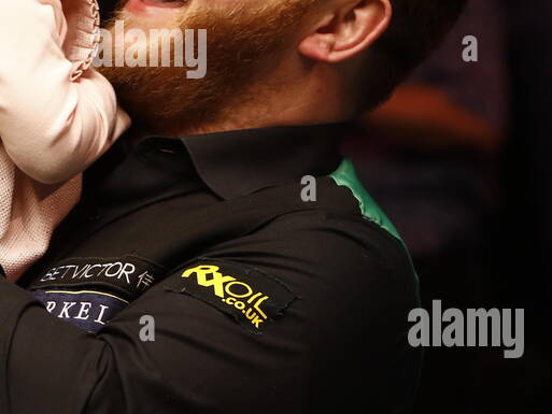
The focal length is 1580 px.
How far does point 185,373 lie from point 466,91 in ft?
5.42

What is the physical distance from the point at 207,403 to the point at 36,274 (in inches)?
15.5

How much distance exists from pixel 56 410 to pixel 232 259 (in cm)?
33

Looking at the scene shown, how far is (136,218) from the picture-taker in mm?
2164

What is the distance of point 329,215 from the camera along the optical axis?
209 centimetres

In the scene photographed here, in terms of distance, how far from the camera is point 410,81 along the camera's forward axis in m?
3.39

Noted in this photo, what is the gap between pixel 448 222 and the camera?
11.1 ft

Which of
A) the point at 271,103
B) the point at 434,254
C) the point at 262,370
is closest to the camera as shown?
the point at 262,370

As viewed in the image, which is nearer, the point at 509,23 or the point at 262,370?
the point at 262,370

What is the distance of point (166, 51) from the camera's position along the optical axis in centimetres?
220

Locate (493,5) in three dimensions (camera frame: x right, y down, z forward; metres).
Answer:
(0.45, -0.42, 3.31)

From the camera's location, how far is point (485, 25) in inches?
130

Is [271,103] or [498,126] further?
[498,126]

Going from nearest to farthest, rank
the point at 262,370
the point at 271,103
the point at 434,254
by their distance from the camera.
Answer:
the point at 262,370 → the point at 271,103 → the point at 434,254

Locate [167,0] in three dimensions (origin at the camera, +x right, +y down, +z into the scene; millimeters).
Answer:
(-156, -298, 2265)

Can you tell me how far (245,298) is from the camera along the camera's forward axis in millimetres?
1949

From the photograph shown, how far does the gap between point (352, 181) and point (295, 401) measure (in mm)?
445

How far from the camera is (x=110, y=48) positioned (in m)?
2.21

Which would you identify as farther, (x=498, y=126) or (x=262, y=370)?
(x=498, y=126)

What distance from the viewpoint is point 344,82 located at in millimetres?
2315

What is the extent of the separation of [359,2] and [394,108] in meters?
1.11

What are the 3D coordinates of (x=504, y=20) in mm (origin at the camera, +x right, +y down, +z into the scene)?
(477, -391, 3339)

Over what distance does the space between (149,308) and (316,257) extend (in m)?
0.23
